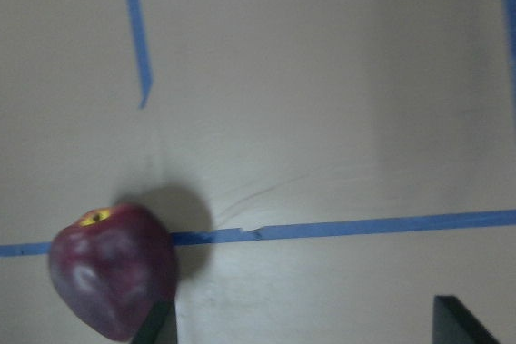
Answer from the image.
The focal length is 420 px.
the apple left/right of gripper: Left
